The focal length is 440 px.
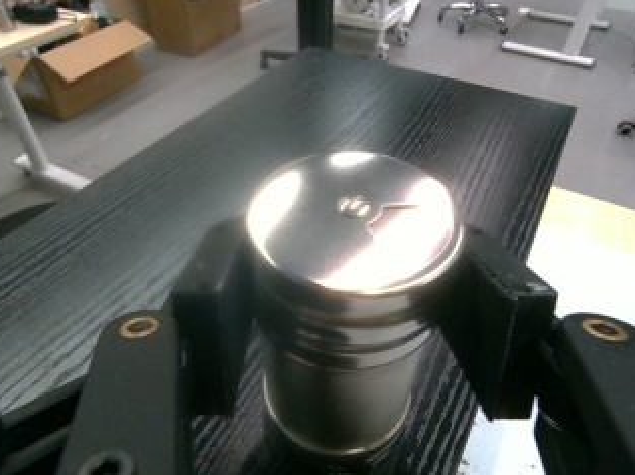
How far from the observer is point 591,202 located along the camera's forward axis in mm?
583

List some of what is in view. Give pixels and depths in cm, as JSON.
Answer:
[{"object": "tin", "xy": [351, 298], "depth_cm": 7.1}]

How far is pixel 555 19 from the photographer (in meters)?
2.961

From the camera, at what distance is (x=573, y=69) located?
2448 mm

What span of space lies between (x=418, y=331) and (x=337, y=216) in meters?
0.026

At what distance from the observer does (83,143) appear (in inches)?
71.54

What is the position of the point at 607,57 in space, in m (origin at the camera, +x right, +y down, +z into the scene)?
(1.673, -1.043, 2.576)

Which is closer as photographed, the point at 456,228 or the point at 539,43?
the point at 456,228

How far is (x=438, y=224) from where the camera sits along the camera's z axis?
83 millimetres

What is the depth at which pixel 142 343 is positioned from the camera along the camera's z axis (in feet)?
0.216

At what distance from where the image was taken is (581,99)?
219.3 cm

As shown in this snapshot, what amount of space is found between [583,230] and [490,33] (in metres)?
2.718

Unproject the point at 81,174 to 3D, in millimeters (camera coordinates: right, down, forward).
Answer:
(-922, -248, 1670)

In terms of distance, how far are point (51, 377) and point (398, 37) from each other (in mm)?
2831

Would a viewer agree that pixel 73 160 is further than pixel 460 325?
Yes

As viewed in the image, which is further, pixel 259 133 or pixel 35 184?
pixel 35 184

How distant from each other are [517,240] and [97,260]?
0.182m

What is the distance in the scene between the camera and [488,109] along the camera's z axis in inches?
11.03
